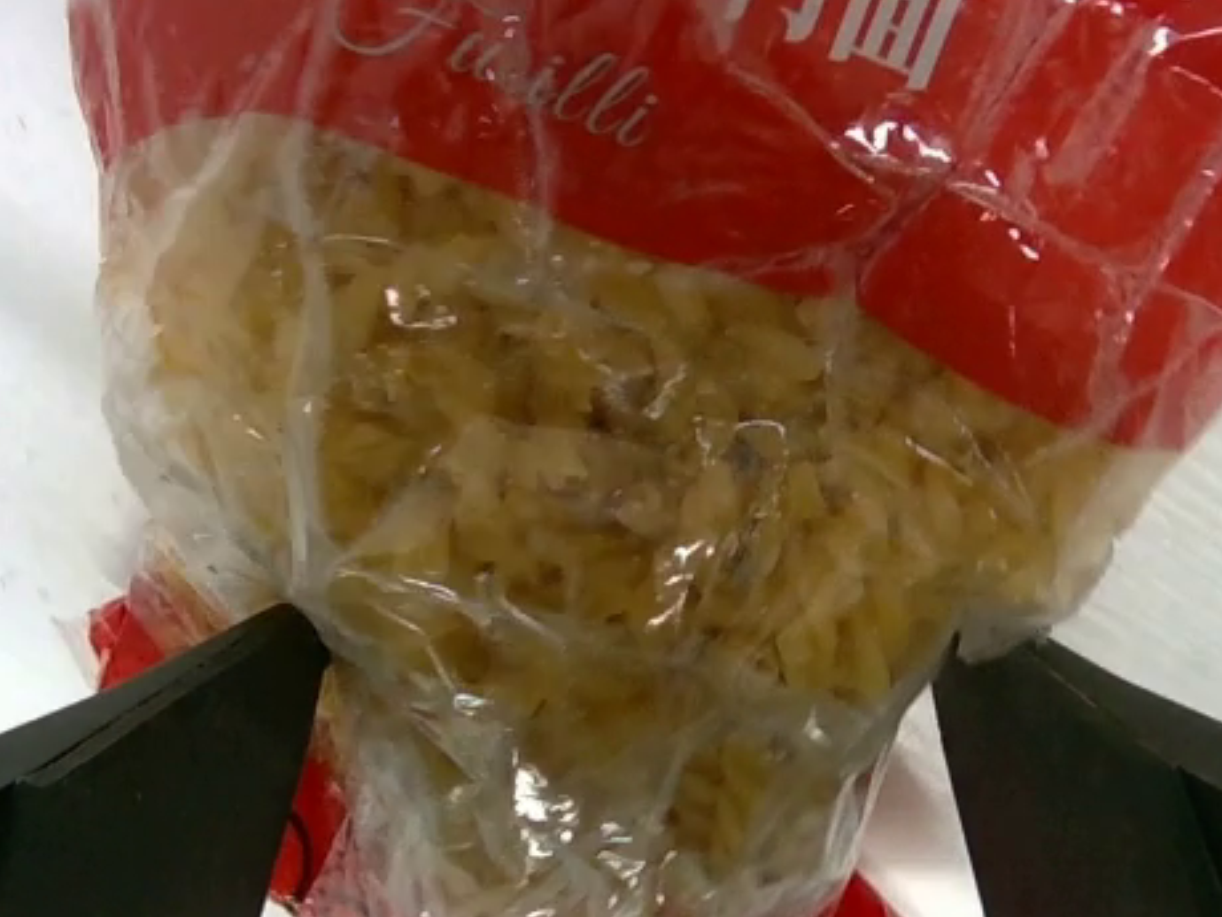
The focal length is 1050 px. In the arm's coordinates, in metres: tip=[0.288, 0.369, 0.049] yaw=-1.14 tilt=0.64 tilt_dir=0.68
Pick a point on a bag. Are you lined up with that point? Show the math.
Bag: pixel (561, 256)
Going straight down, the gripper lands at: (622, 619)
Error right in the image: about 0.001 m
Error up in the image: about 0.051 m
Image right, in the arm's axes = (cos(yaw), sin(yaw)) = (cos(-1.14), sin(-1.14)) = (0.418, -0.909)
Image up, in the arm's axes = (-sin(yaw), cos(yaw)) = (0.909, 0.418)
Move = error right * image right + error up * image up = 0.001 * (0.418, -0.909) + 0.051 * (0.909, 0.418) = (0.047, 0.020) m
Target = tip + move = (0.288, 0.369) + (0.047, 0.020) = (0.335, 0.389) m
Length of the move = sqrt(0.047^2 + 0.020^2) = 0.051 m
Lined up (within 0.02 m)? 0.051 >= 0.02, so no
